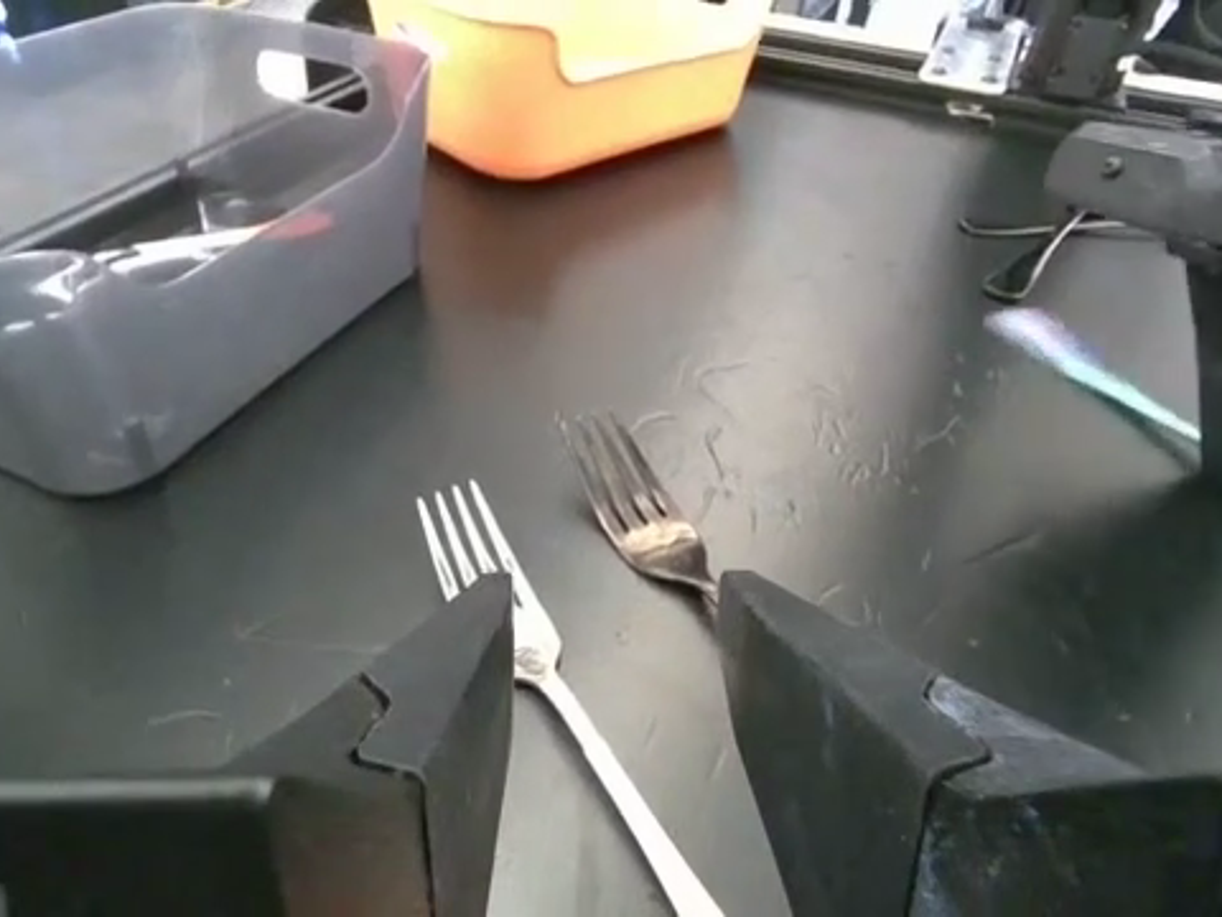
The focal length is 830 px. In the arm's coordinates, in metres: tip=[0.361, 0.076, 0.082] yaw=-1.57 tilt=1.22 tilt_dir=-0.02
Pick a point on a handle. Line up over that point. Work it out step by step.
Handle: at (668, 852)
Going straight down, the gripper lands at: (573, 886)
Error right in the image ~ 0.019 m
Error up in the image ~ 0.006 m
Image right, in the arm's axes = (cos(yaw), sin(yaw)) = (cos(-1.57), sin(-1.57)) = (0.001, -1.000)
Image up, in the arm's axes = (-sin(yaw), cos(yaw)) = (1.000, 0.001)
Move = error right * image right + error up * image up = 0.019 * (0.001, -1.000) + 0.006 * (1.000, 0.001) = (0.006, -0.019) m
New position = tip + move = (0.361, 0.076) + (0.006, -0.019) = (0.367, 0.057) m
Length of the move = sqrt(0.006**2 + (-0.019)**2) = 0.01992 m
Lined up already (within 0.02 m)? 0.01992 < 0.02, so yes
